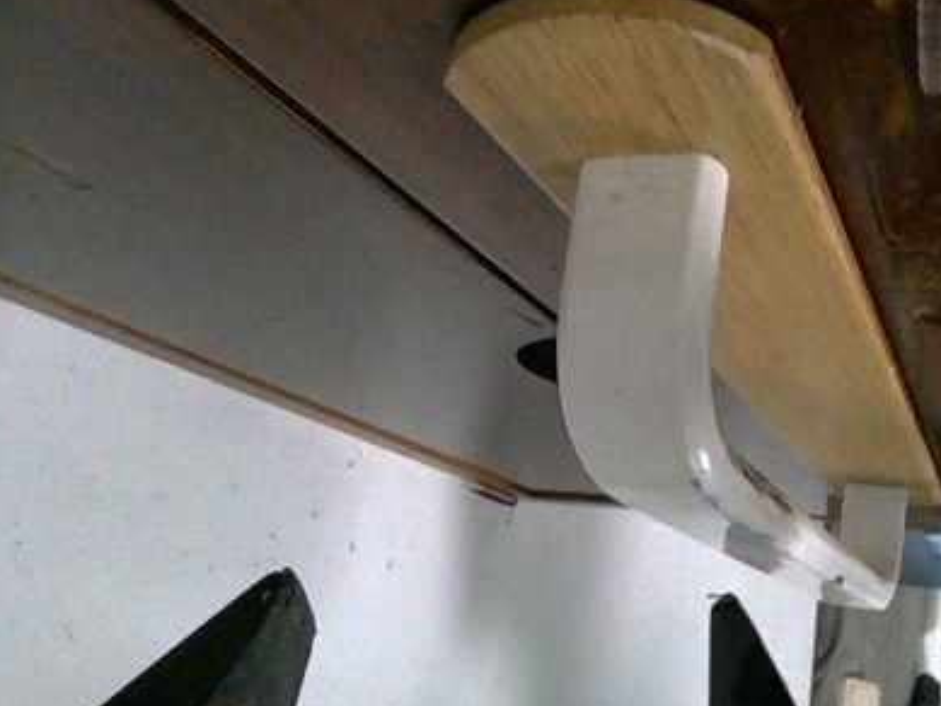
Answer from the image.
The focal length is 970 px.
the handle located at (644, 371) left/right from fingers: left by 0.4 cm
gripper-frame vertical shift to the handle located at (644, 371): up by 2.8 cm
